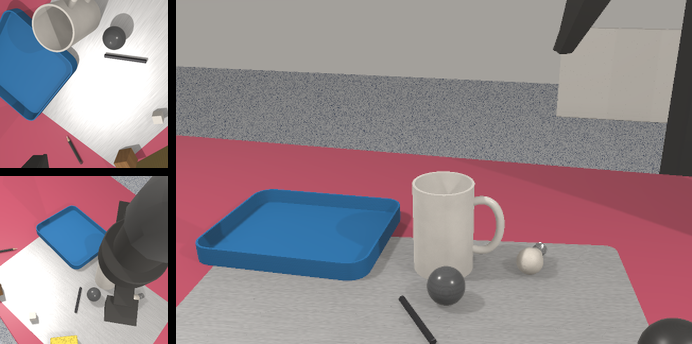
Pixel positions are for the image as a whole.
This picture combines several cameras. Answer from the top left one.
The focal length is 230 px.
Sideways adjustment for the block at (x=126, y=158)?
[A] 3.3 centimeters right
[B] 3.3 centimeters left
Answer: A
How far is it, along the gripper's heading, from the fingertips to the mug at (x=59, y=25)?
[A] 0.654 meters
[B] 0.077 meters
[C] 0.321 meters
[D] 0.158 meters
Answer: C
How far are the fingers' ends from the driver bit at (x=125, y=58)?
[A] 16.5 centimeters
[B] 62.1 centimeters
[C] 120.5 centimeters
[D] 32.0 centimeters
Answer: D
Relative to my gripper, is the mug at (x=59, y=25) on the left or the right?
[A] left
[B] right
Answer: A
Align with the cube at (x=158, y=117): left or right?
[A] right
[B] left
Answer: A
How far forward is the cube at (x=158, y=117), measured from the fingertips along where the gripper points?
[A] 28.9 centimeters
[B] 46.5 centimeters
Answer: A
